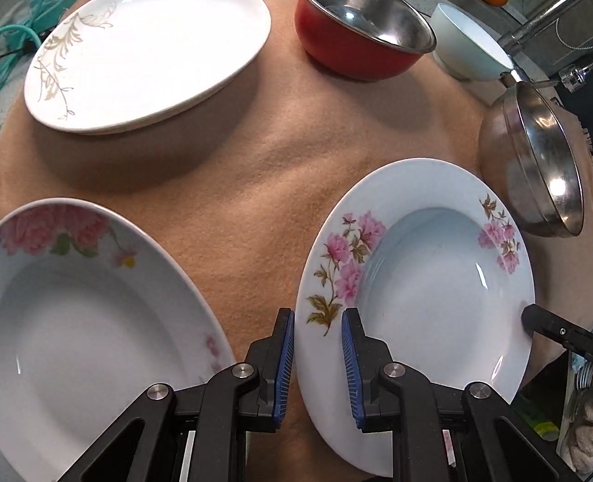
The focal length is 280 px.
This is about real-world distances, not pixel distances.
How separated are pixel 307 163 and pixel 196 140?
0.222ft

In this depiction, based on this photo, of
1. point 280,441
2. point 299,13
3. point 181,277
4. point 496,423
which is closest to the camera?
point 496,423

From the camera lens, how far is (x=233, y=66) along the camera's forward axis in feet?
0.444

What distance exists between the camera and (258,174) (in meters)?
0.156

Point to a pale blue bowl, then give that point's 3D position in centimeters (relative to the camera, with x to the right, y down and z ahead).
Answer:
(467, 40), at (15.6, -19.2, 17.9)

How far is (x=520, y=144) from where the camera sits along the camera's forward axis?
14.1cm

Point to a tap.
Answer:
(551, 12)

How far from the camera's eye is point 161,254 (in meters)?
0.103

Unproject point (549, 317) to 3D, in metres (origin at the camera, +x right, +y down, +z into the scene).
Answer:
(0.189, 0.058, 0.143)

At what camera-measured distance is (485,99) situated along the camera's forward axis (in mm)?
250

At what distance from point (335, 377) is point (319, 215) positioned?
8.8 centimetres

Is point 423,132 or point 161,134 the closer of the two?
point 161,134

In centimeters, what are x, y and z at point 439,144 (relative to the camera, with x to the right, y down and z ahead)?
(11.5, -8.0, 20.0)

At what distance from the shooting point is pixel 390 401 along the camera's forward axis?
6.7cm

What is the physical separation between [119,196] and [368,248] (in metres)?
0.137

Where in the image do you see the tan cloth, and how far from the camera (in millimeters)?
[242,178], 153 millimeters

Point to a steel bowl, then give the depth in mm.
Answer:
(535, 164), 134 mm

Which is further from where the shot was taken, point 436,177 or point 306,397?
point 436,177

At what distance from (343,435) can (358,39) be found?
21.9cm

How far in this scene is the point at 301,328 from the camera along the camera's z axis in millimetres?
118

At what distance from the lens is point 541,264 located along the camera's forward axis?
22.2cm
